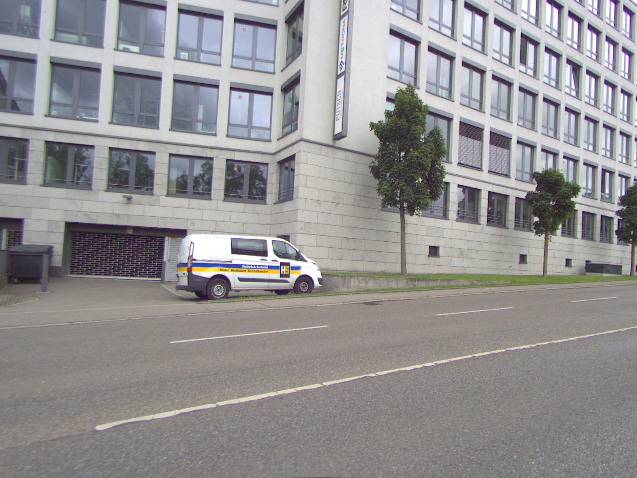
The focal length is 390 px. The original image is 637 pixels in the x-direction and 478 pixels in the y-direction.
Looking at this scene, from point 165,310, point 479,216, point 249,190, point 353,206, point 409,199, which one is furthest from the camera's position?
point 479,216

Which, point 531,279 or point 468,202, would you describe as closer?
point 531,279

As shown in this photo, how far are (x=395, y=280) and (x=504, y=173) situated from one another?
1402cm

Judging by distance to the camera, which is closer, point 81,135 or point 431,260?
point 81,135

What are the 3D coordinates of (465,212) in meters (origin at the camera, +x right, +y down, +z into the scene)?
(9.12, -1.56, 24.22)

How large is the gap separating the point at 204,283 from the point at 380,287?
633 centimetres

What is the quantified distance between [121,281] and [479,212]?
19585mm

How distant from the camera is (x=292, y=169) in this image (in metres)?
17.7

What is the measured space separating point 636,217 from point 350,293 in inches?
1021

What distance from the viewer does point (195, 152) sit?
63.2ft

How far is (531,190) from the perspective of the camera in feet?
76.2

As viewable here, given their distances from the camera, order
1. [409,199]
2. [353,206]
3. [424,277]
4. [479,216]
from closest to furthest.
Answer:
[424,277] < [409,199] < [353,206] < [479,216]

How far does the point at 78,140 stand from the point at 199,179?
25.2 ft

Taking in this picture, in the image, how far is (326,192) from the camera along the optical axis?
18040 millimetres

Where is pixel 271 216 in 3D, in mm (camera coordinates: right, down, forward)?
(-2337, -1054, 19473)

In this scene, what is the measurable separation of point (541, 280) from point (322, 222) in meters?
11.2

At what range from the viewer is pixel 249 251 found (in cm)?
1250

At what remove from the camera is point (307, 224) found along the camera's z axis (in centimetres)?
1754

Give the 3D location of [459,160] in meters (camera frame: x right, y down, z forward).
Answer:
(8.15, -4.37, 22.70)

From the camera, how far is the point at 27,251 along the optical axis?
1559 centimetres

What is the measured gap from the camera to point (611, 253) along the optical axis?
104ft

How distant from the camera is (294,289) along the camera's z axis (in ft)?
43.2
